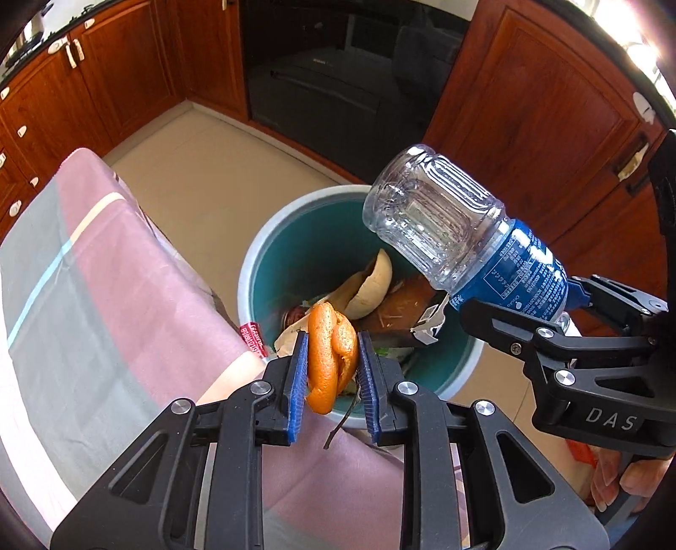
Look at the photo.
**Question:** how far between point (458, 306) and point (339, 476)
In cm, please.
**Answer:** 11 centimetres

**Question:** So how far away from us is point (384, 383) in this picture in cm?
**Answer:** 8 centimetres

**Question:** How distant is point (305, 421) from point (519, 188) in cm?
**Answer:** 53 centimetres

